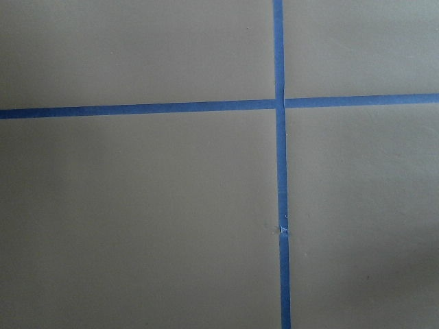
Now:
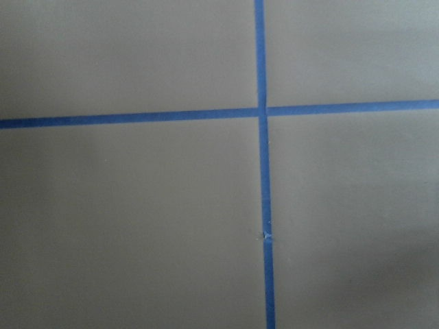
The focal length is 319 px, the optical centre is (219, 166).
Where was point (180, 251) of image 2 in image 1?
[194, 246]
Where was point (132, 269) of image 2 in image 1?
[145, 263]
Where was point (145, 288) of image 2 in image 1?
[158, 282]
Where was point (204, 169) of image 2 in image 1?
[220, 162]
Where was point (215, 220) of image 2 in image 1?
[230, 214]
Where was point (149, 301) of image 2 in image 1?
[162, 296]
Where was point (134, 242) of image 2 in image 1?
[147, 236]
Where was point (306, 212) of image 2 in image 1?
[324, 207]
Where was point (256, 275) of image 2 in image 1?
[271, 270]
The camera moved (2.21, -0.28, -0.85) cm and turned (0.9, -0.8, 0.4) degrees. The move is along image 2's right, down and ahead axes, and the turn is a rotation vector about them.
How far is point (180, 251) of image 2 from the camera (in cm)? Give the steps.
Match in image 1: (194, 246)
Lens distortion: small
With the camera's turn undone = (194, 246) rotated by (-0.9, 0.8, -0.4) degrees = (199, 251)
Disparity in x = 199 - 180 = 19 px
Pixels from centre = 199 - 219 = -20 px
Depth = (focal length * move right - pixels from centre * move ahead) / disparity = (319 * 2.21 - (-20) * (-0.85)) / 19 = (704.99 - 17) / 19 = 687.99 / 19 = 36.2 cm
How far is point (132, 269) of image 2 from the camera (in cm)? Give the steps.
Match in image 1: (145, 263)
Lens distortion: small
With the camera's turn undone = (145, 263) rotated by (-0.9, 0.8, -0.4) degrees = (150, 269)
Disparity in x = 150 - 132 = 18 px
Pixels from centre = 150 - 219 = -69 px
Depth = (focal length * move right - pixels from centre * move ahead) / disparity = (319 * 2.21 - (-69) * (-0.85)) / 18 = (704.99 - 58.65) / 18 = 646.34 / 18 = 35.9 cm
